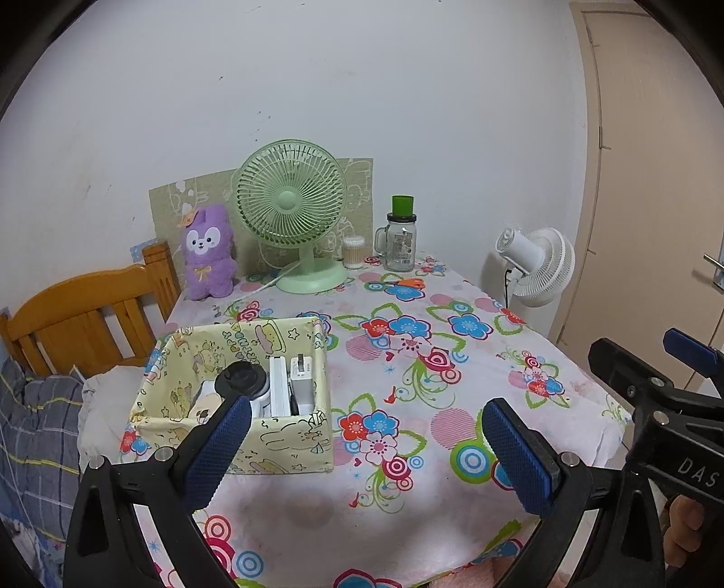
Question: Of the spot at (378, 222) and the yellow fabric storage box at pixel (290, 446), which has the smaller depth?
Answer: the yellow fabric storage box at pixel (290, 446)

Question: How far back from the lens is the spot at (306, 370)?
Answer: 31.3 centimeters

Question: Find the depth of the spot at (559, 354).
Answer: 39.8 centimeters

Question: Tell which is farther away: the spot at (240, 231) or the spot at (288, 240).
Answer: the spot at (240, 231)

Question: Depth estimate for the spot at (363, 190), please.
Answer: 69.2 centimeters

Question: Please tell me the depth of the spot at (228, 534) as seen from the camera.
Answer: 18.0 centimeters

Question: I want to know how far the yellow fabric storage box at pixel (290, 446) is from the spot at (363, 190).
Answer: 65.8 centimeters

